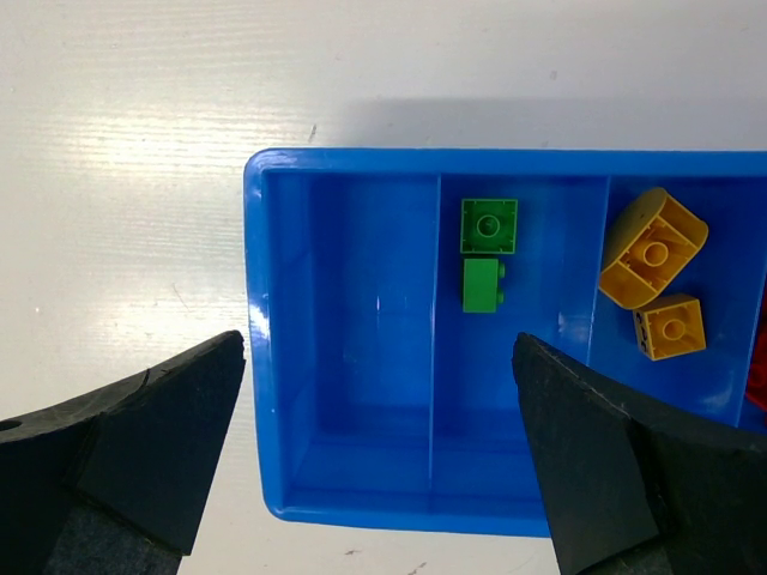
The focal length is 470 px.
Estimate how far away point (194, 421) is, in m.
0.115
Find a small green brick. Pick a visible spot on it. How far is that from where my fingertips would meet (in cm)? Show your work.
Where the fingertips would meet: pixel (376, 343), depth ≈ 14.9 cm
Small green brick: pixel (488, 221), depth ≈ 27.5 cm
Ahead = object depth - fingertip depth = 27.5 - 14.9 = 12.6 cm
Right of the fingertips ≈ 6.1 cm
Down from the fingertips ≈ -5.6 cm
Total distance = sqrt(ahead^2 + right^2 + down^2) = sqrt(12.6^2 + 6.1^2 + (-5.6)^2) = 15.1 cm
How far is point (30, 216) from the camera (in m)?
0.315
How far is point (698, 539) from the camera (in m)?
0.062
